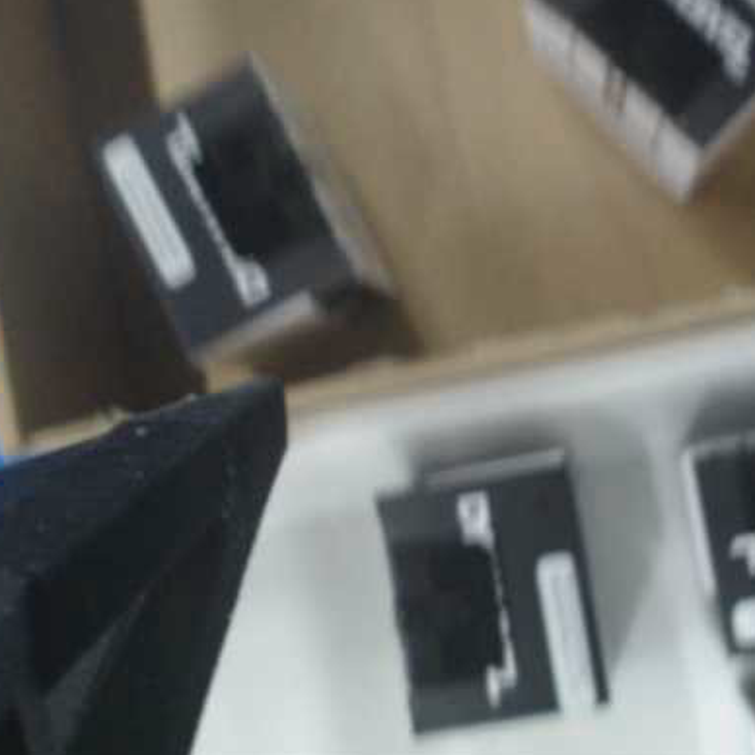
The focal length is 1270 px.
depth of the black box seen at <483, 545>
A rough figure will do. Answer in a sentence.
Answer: Along the camera's viewing axis, the black box seen at <483, 545> is 30 cm out.
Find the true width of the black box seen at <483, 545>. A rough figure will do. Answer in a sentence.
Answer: To grasp the black box seen at <483, 545>, the gripper must open about 5 cm.
